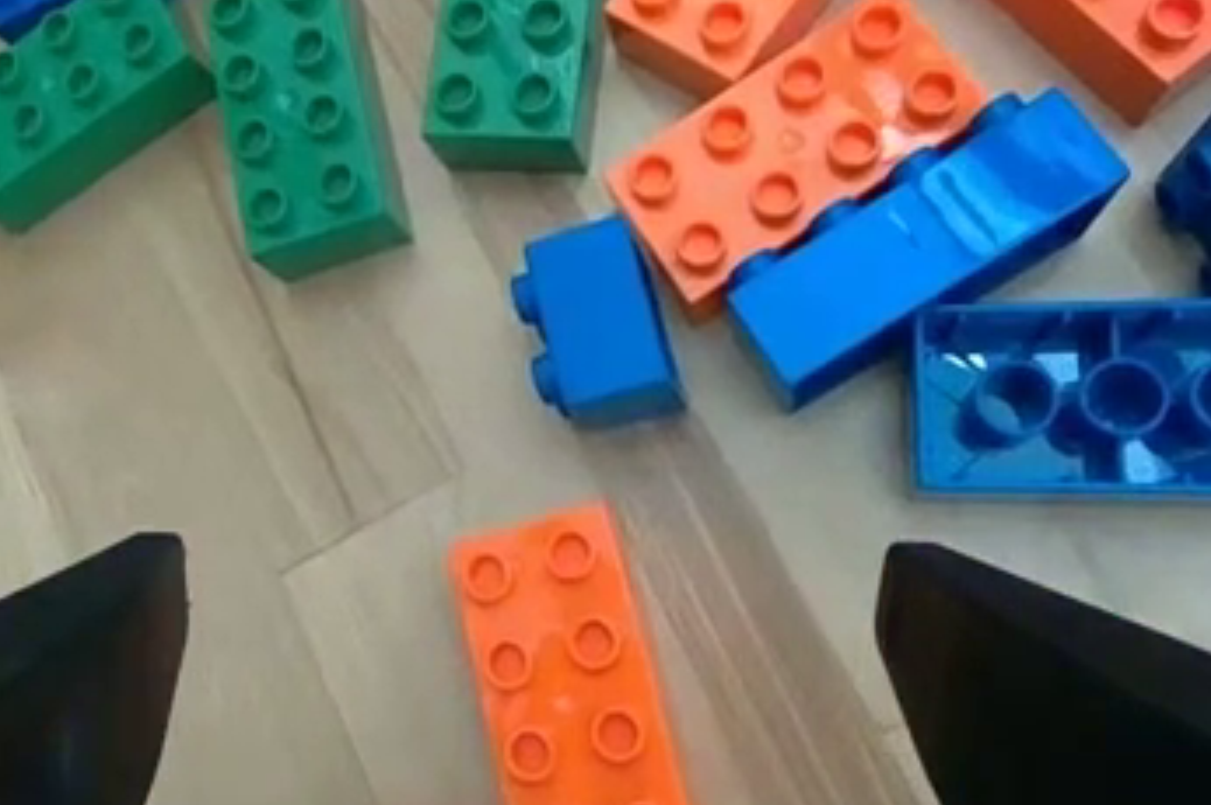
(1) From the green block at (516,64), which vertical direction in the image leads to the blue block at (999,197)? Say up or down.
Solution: down
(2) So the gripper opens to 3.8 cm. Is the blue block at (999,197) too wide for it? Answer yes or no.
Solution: no
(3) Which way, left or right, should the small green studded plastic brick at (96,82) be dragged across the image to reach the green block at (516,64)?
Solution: right
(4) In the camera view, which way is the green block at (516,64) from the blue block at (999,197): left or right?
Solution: left
